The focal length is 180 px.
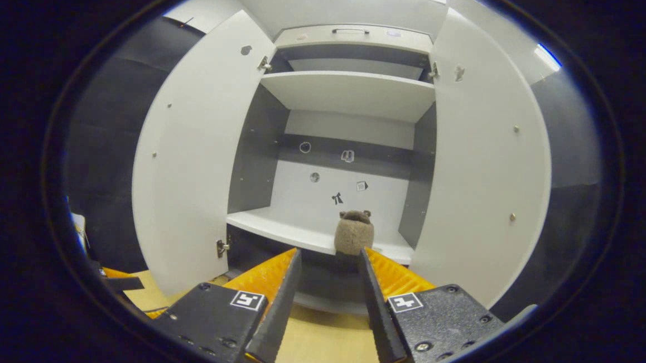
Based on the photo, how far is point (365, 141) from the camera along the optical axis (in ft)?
1.91

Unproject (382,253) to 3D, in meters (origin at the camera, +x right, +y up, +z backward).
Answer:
(0.127, -0.177, -0.339)

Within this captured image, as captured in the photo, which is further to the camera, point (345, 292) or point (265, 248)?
point (265, 248)

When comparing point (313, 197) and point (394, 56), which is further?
point (313, 197)

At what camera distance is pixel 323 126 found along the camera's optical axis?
618 millimetres

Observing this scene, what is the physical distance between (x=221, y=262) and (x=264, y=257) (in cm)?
19.7

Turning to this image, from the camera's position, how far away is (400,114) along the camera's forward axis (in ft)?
1.62

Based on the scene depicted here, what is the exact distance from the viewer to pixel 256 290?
0.08m

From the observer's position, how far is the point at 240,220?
40.2 centimetres

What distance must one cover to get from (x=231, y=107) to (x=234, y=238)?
1.290ft

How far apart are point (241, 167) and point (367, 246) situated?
38.5 centimetres

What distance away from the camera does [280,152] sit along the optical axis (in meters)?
0.65

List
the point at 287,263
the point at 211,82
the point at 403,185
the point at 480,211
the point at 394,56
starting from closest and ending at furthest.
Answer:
the point at 287,263, the point at 480,211, the point at 211,82, the point at 394,56, the point at 403,185

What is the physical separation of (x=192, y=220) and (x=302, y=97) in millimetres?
505

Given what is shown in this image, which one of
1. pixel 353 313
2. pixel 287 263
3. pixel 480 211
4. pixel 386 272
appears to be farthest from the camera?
pixel 353 313

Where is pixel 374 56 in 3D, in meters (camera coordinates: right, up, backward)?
(0.151, 0.435, -0.394)

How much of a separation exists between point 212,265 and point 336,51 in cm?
77.3

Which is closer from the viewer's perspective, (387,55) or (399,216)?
(387,55)

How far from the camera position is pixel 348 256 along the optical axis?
26.9 cm

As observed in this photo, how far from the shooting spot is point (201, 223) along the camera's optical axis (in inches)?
12.51

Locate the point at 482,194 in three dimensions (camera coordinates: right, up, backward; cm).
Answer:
(19.6, -1.8, -15.3)

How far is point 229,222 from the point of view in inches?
15.53

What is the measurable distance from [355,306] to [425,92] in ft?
2.07
